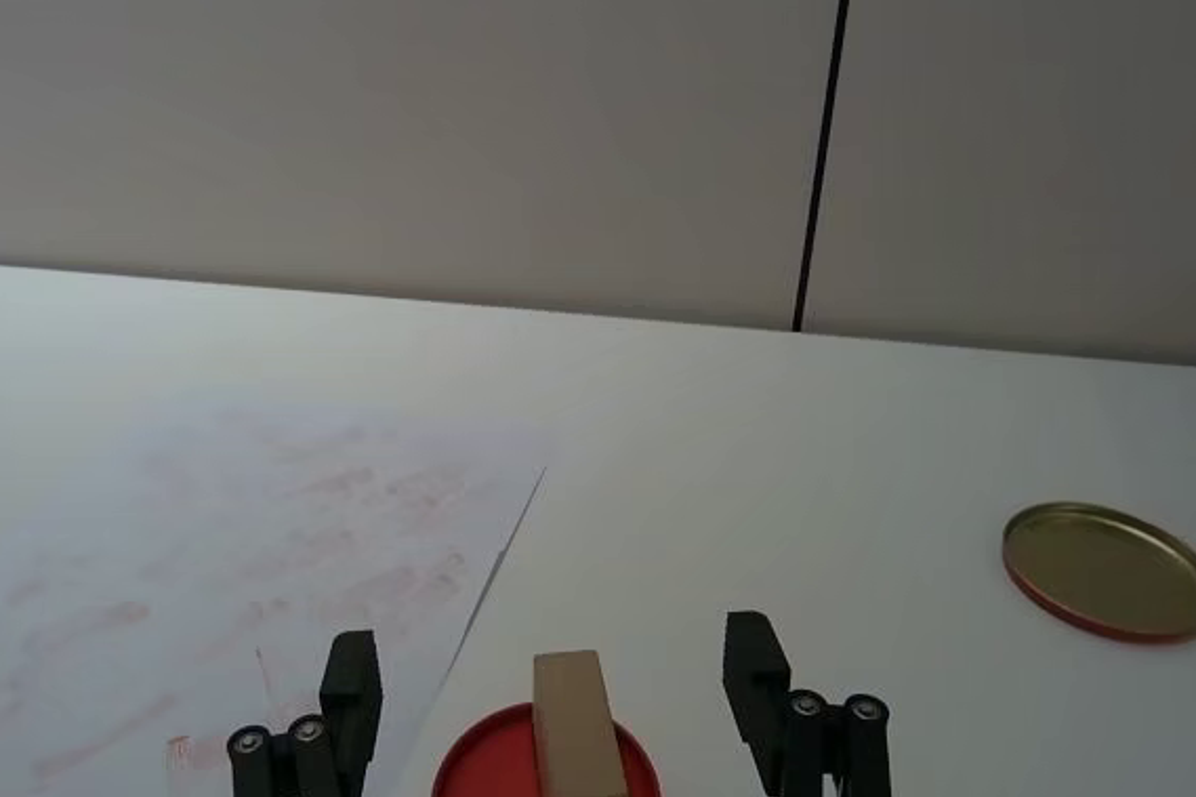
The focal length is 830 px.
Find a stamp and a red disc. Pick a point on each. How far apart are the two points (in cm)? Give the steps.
Stamp: at (574, 726), depth ≈ 21.1 cm
Red disc: at (492, 772), depth ≈ 24.2 cm
Gap across the image ≈ 3.3 cm
Depth gap = 24.2 - 21.1 = 3.1 cm
Straight-line distance = √(gap across the image² + depth gap²) = √(3.3² + 3.1²) = 4.5 cm
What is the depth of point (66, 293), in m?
0.53
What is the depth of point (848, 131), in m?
0.38
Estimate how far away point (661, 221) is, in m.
0.43
